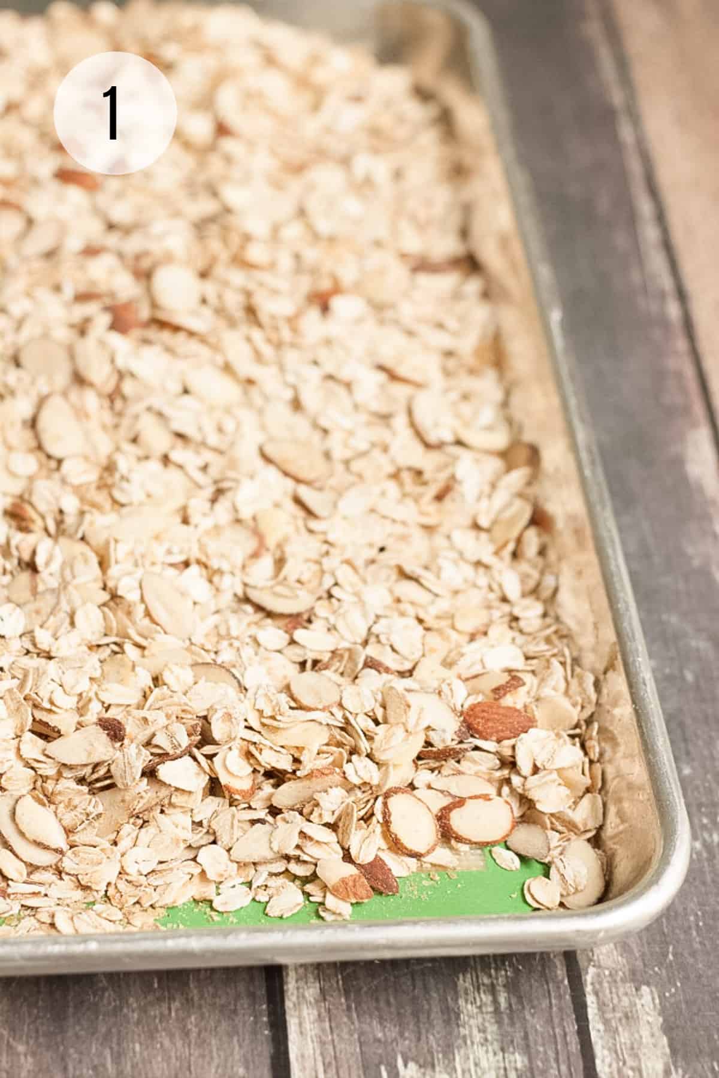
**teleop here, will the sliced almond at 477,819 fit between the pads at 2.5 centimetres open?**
Yes.

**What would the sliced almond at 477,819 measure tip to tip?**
1.9 centimetres.

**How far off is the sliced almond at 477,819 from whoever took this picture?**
42.8 centimetres.

